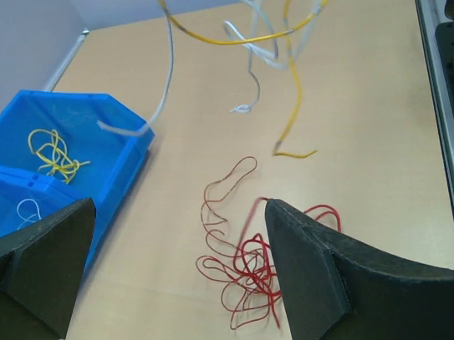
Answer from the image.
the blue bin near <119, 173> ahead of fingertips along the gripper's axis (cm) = 19.7
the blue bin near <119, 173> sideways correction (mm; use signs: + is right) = -93
